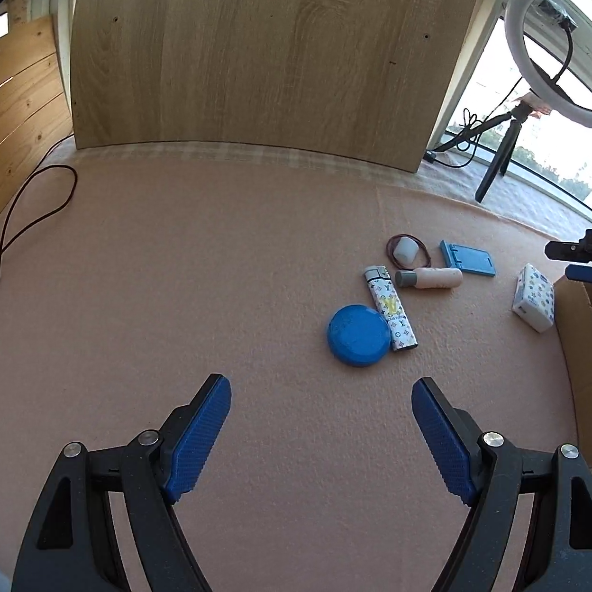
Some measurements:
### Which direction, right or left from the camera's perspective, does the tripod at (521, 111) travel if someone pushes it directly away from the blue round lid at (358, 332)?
right

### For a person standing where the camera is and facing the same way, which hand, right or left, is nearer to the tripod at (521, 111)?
right

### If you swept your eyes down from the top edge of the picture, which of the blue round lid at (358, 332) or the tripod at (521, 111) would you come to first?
the tripod

